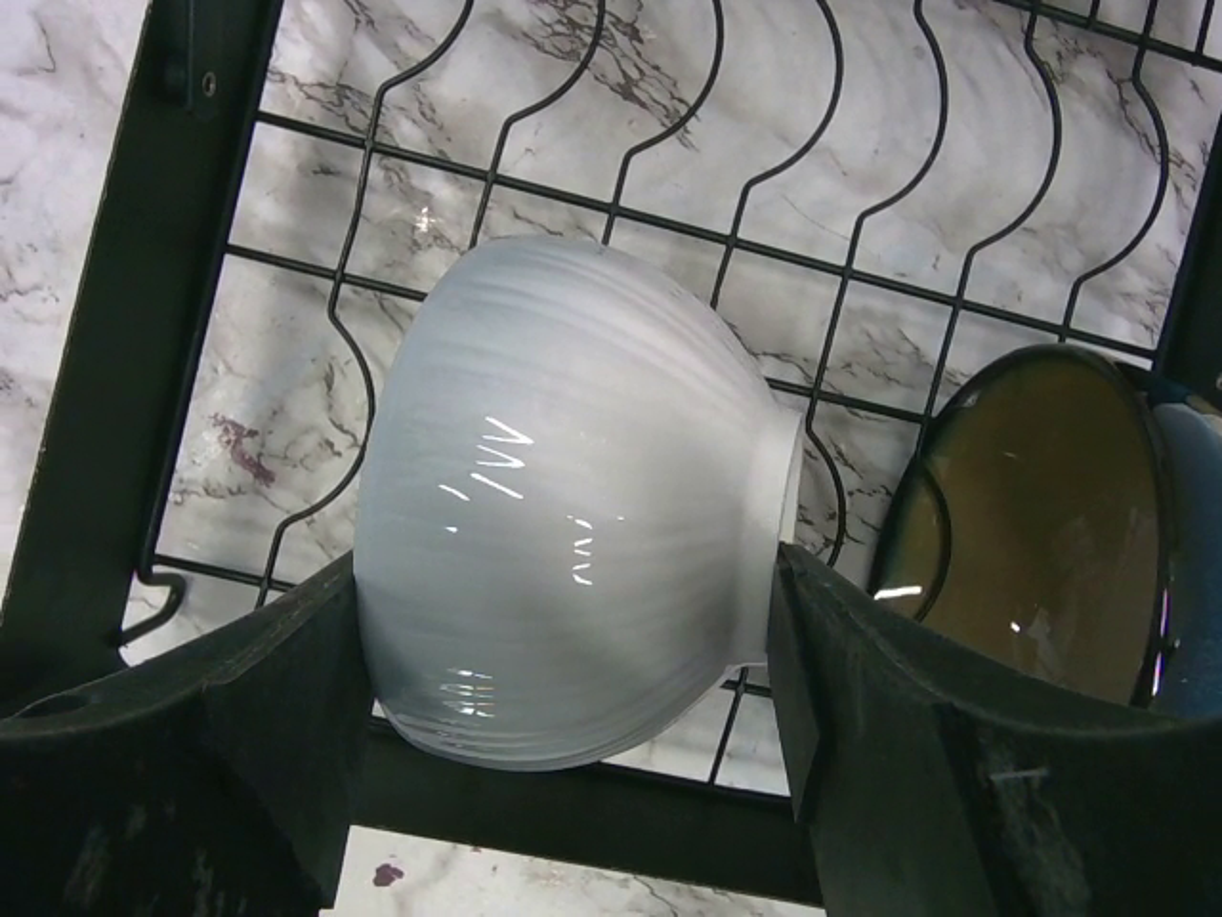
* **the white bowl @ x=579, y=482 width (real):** 0.071 metres.
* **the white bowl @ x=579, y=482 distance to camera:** 0.119 metres.
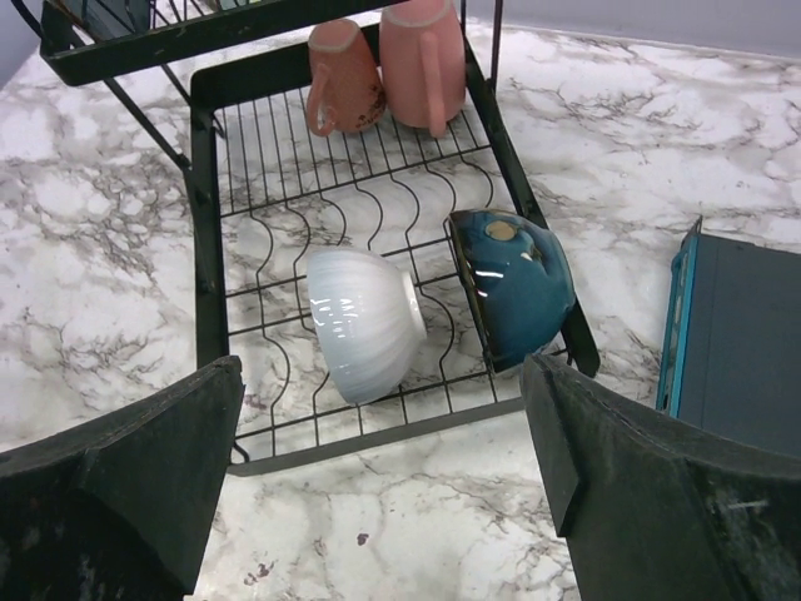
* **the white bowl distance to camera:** 0.318 metres.
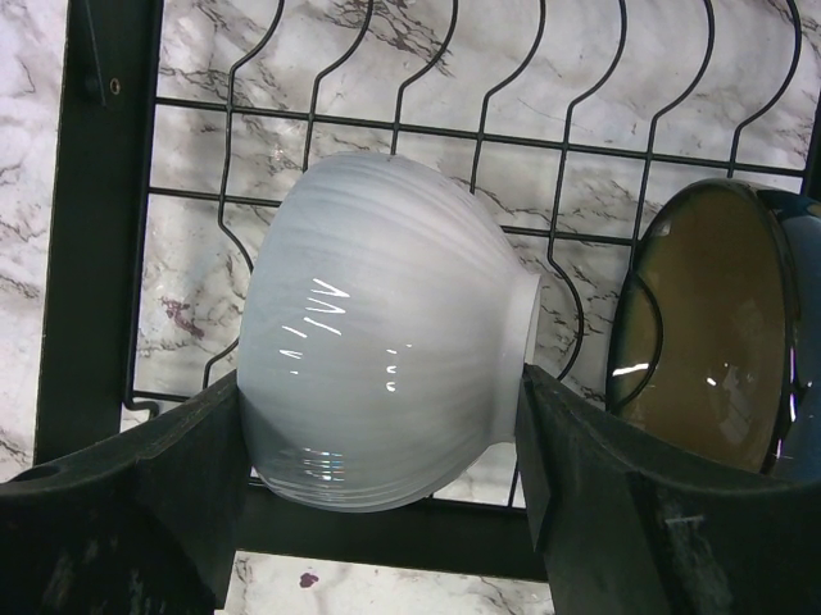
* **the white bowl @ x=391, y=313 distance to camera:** 0.113 metres.
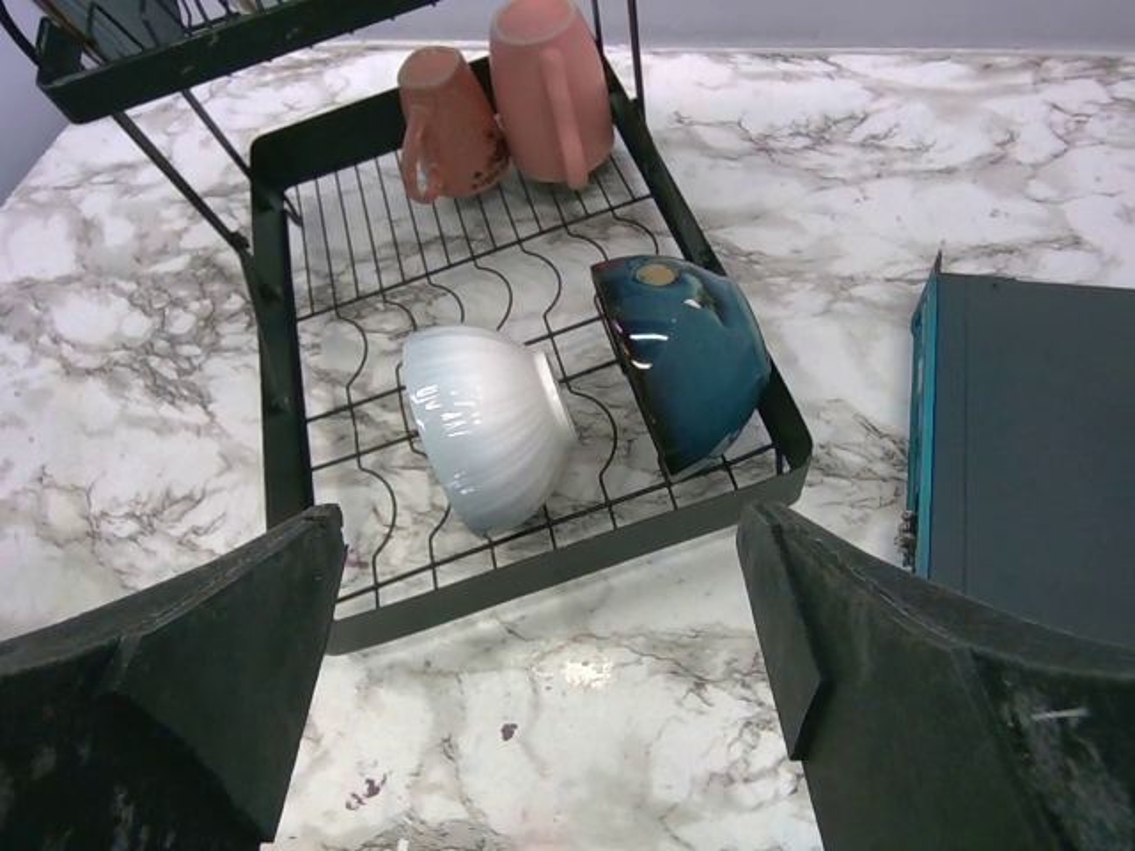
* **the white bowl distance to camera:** 0.329 metres.
